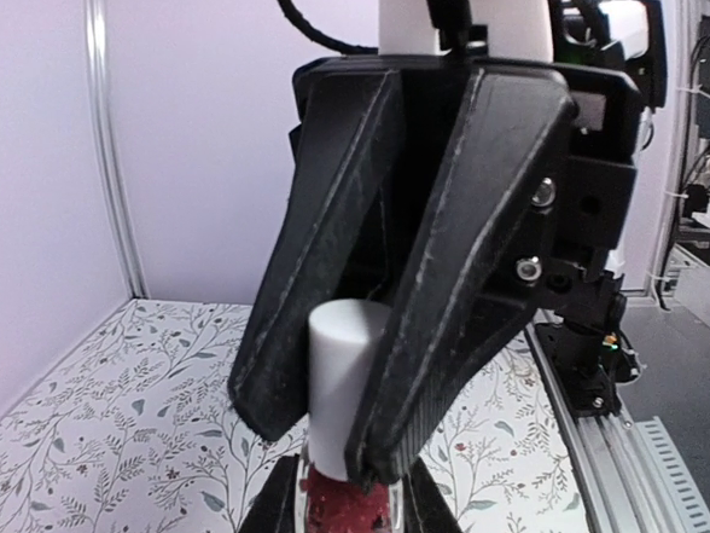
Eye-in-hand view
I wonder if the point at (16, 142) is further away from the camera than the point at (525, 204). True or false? True.
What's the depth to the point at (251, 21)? 56.1 cm.
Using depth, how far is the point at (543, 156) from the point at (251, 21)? About 64.6 cm apart.
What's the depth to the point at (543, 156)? Roughly 6.9 cm.
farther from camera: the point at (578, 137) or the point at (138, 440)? The more distant is the point at (138, 440).
